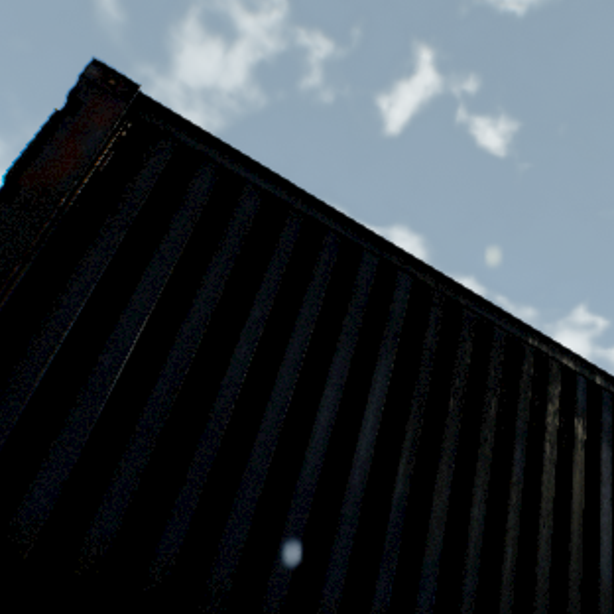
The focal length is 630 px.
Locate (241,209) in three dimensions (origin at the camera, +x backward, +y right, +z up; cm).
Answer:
(-423, -39, 59)

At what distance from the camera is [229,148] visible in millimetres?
4409

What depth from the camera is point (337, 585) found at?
327 centimetres

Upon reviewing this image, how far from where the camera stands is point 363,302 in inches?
169

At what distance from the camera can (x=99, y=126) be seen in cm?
400

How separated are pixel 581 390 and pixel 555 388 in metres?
0.31

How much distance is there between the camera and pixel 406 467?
3810mm

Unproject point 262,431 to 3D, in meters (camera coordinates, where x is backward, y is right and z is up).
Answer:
(-3.54, -0.23, -0.71)

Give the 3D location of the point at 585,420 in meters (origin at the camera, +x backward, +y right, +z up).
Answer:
(-4.72, 2.24, -0.91)

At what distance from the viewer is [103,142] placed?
3.97m

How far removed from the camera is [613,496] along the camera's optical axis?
4.48 meters

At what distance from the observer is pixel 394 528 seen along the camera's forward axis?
11.7 ft

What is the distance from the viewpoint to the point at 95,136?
395 cm
